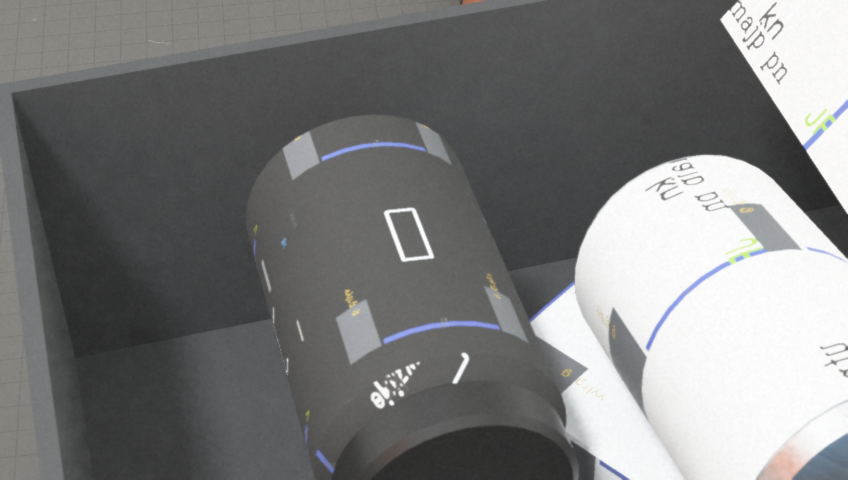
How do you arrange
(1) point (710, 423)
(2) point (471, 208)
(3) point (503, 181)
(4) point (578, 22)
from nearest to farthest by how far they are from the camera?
(1) point (710, 423)
(2) point (471, 208)
(4) point (578, 22)
(3) point (503, 181)

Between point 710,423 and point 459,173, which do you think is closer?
point 710,423

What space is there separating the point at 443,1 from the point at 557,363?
281 mm

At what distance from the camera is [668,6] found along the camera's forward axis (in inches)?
21.46

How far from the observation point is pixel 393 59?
0.531 m

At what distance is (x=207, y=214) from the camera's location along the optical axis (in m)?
0.554

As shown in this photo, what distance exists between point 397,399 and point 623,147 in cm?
19.9

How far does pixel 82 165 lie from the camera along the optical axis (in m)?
0.528

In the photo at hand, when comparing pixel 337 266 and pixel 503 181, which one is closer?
pixel 337 266

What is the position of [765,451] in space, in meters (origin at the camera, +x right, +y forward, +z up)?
(0.074, 0.369, -0.046)

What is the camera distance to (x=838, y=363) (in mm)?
374

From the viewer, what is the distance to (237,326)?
59.3cm

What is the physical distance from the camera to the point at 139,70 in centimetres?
50.9

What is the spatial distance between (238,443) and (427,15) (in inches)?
6.01

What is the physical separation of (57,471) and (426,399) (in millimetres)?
89

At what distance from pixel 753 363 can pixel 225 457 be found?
220 millimetres

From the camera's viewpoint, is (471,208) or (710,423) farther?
(471,208)

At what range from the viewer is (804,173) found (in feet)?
2.018

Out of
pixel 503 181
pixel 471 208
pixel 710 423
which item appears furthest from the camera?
pixel 503 181

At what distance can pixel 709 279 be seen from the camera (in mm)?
414

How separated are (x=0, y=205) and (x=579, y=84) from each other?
0.233 metres

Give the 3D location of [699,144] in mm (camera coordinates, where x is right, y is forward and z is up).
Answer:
(96, 591, 33)

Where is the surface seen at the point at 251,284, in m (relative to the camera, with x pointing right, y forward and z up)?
(-0.059, 0.581, -0.015)
